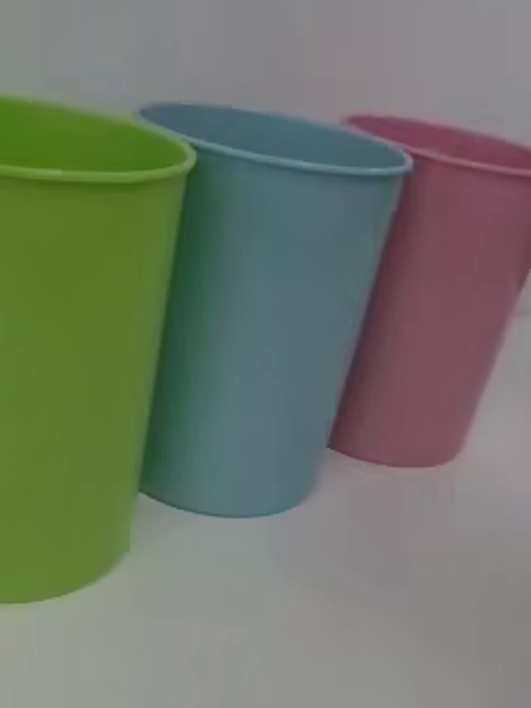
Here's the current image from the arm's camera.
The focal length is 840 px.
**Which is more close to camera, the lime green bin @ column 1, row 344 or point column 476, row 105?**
The lime green bin @ column 1, row 344

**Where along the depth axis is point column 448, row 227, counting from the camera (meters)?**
Approx. 0.577 m

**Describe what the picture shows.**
Three tapered, open-topped containers in green, blue and pink stand in a row on a pale surface.

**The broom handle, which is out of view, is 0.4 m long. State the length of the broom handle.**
The broom handle is 0.4 m long.

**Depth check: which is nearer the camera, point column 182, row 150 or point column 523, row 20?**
Point column 182, row 150

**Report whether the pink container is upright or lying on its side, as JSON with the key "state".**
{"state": "upright"}

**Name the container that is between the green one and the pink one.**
The blue container is between the green one and the pink one.

